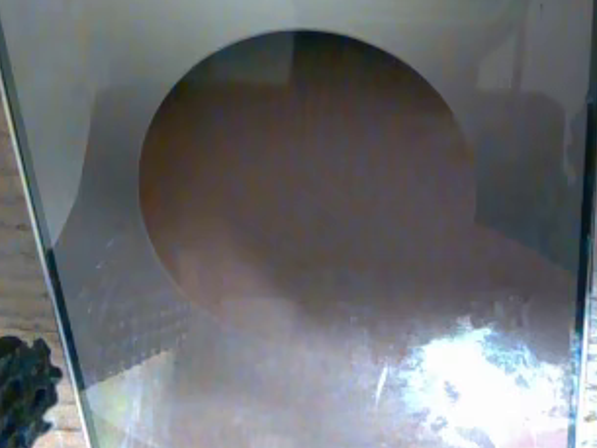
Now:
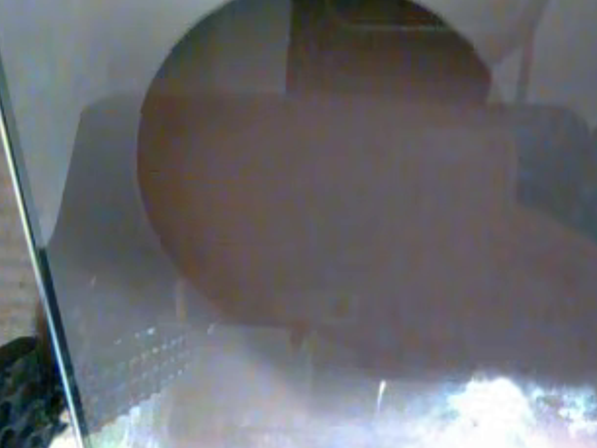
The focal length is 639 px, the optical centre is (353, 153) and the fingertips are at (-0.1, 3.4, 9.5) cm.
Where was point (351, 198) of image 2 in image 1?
[343, 217]
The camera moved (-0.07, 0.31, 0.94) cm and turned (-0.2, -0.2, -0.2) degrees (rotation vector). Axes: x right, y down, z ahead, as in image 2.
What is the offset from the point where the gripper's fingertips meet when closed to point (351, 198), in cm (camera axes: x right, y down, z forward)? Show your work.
Match in image 1: (343, 217)
Lens distortion: small
With the camera's turn undone = (343, 217) rotated by (0.2, 0.2, 0.2) degrees = (345, 215)
Disparity in y = 215 - 198 = 17 px
Pixels from centre = 215 - 153 = 62 px
Depth = (focal length × move down - pixels from centre × move ahead) / disparity = (639 × 0.31 - 62 × 0.94) / 17 = (198.09 - 58.28) / 17 = 139.81 / 17 = 8.2 cm
Right of the camera = (x - centre x) × depth / focal length = (351 - 353) × 8.2 / 639 = 0.0 cm
Down from the camera = (y - centre y) × depth / focal length = (198 - 153) × 8.2 / 639 = 0.6 cm
Offset = (right, down, depth) - fingertips = (0.0, 0.6, 8.2) - (-0.1, 3.4, 9.5) = (0.1, -2.8, -1.3) cm
If I closed now, would that point be between the fingertips? no
